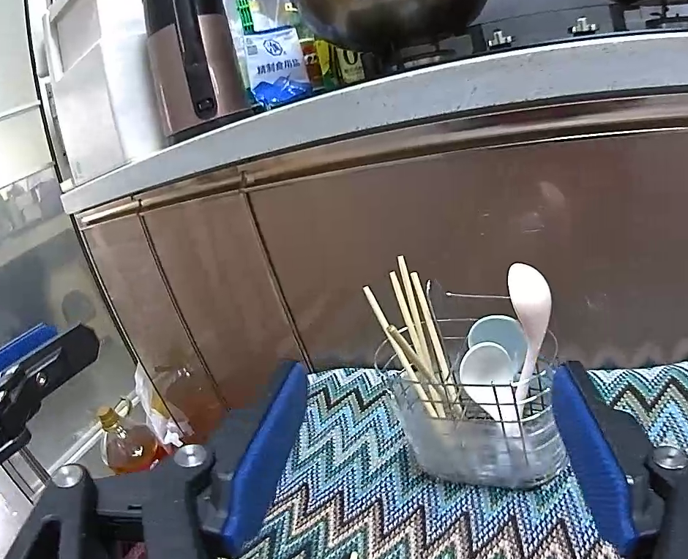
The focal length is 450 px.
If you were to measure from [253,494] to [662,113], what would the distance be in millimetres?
391

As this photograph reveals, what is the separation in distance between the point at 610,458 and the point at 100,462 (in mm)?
1255

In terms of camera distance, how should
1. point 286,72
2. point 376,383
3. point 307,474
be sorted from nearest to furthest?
1. point 307,474
2. point 376,383
3. point 286,72

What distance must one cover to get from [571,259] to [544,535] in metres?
0.257

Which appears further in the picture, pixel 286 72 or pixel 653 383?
pixel 286 72

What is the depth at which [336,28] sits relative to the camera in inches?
24.22

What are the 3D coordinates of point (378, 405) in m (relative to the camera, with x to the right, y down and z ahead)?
(0.036, 0.147, 0.513)

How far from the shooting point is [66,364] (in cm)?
17.1

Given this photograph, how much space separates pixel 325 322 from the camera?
0.594 m

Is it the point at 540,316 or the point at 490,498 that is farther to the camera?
the point at 490,498

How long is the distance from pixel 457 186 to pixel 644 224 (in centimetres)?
18.4

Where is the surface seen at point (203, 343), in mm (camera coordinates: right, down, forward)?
(-254, 115, 776)

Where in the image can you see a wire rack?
(482, 426)

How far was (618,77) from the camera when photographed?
287 mm

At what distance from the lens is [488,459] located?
1.106 feet

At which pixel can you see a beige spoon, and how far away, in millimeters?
(530, 316), 304 millimeters

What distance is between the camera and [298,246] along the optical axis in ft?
1.809

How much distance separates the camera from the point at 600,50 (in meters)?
0.284

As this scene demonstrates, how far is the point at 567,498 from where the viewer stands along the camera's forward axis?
0.310m
